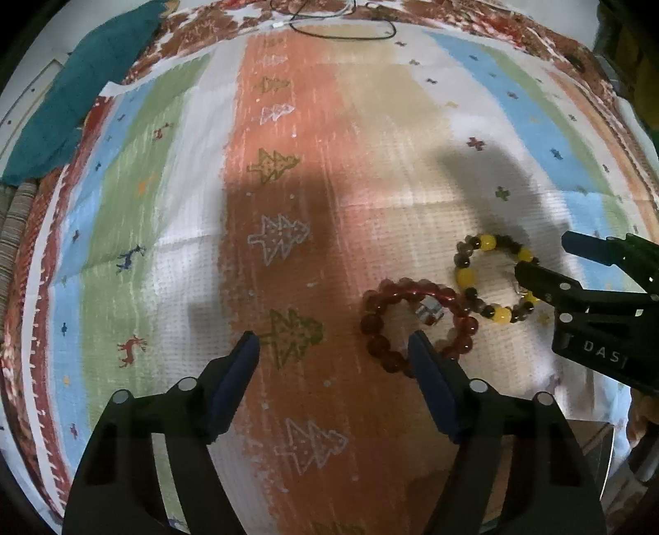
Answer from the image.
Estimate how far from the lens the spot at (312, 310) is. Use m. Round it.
about 0.15 m
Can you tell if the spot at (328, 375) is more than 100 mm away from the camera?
yes
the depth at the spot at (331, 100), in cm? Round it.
about 21 cm
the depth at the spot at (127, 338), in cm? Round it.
about 15 cm
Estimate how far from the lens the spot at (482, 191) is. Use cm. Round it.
about 18 cm
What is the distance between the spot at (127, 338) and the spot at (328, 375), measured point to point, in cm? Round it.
about 16 cm
